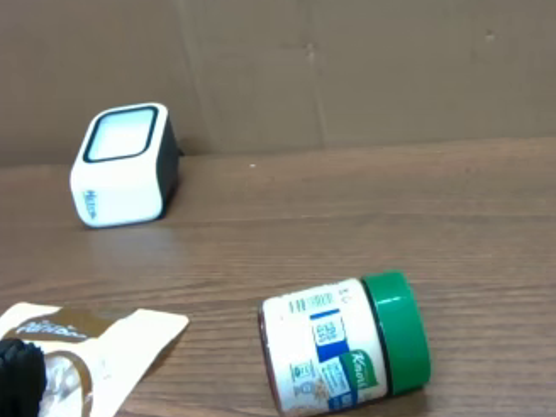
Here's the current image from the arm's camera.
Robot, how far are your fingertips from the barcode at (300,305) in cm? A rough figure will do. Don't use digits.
Twenty-one centimetres
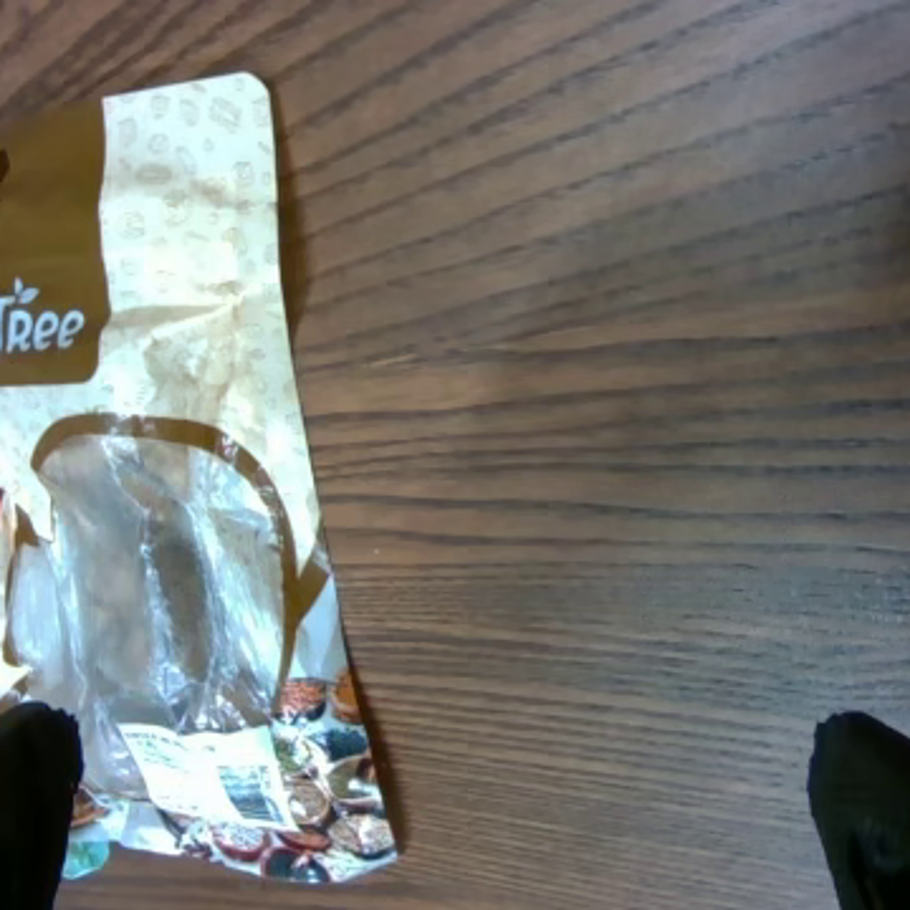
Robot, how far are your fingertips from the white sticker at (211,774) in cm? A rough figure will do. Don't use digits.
Sixteen centimetres
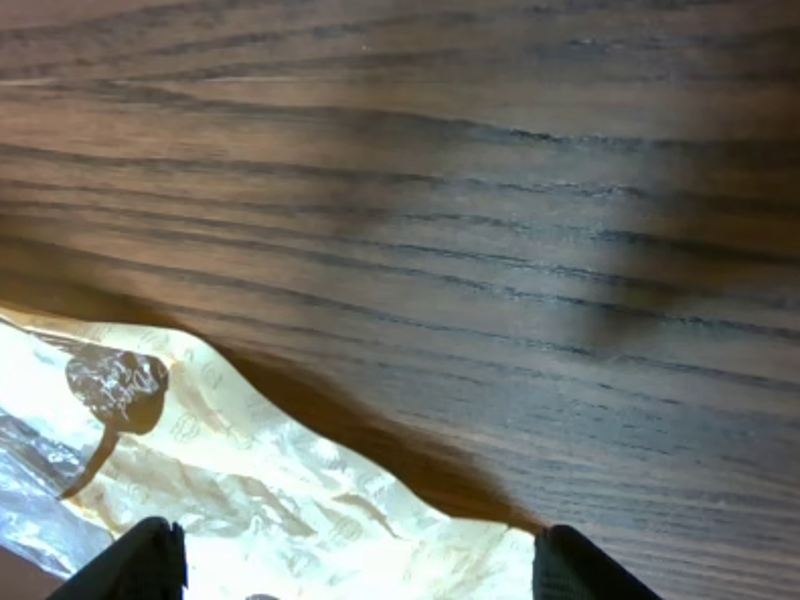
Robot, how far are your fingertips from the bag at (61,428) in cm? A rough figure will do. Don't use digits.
Eight centimetres
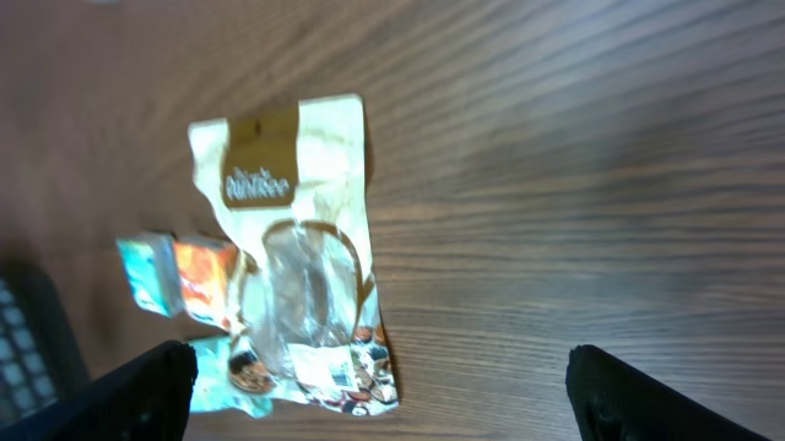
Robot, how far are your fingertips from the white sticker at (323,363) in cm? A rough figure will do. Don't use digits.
Twenty centimetres
